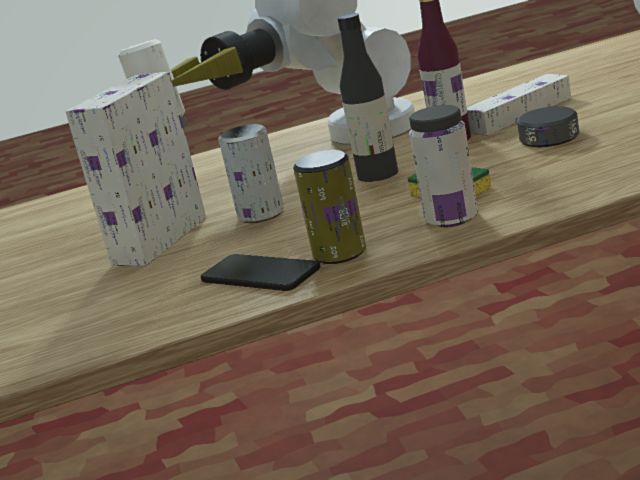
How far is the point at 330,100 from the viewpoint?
197.13 inches

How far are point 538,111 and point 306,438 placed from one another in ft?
3.430

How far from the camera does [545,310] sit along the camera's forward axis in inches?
102.68

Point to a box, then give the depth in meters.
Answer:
(137,167), 1.338 meters

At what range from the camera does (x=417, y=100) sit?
1.838m

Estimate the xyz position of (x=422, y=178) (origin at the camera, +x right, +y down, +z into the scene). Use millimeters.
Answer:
(123, -74, 1254)

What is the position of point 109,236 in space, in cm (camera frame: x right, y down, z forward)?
(-27.3, -0.5, 135.7)

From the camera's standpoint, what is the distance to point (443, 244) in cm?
122.3

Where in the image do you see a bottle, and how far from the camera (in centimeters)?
[365, 106], 144.0 centimeters

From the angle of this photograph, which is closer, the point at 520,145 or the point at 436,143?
the point at 436,143

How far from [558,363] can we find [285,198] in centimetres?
110.4

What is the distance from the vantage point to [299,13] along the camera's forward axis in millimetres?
1524

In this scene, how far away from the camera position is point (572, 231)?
123.4 cm

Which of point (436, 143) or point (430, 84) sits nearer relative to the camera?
point (436, 143)

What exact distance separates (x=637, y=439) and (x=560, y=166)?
86.9cm

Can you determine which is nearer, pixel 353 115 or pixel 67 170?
pixel 353 115

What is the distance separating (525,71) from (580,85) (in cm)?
17.1

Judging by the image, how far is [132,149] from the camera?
1.329m

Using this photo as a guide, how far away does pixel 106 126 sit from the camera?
128.4 centimetres
